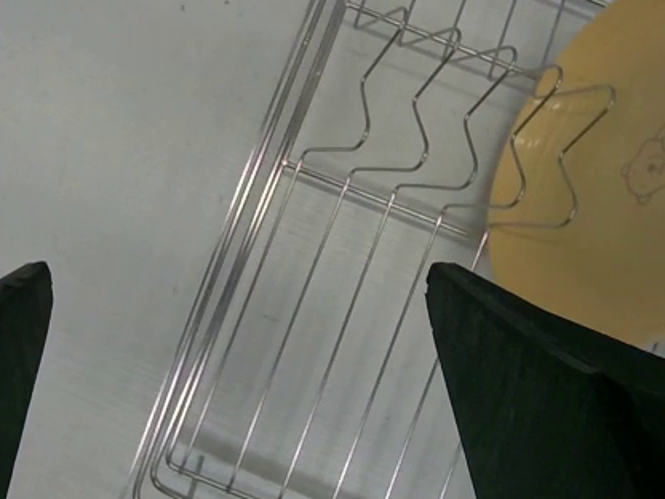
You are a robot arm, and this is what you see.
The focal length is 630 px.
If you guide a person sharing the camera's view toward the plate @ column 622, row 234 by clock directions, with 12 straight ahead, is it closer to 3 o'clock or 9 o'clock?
3 o'clock
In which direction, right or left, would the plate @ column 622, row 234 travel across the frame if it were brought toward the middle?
left
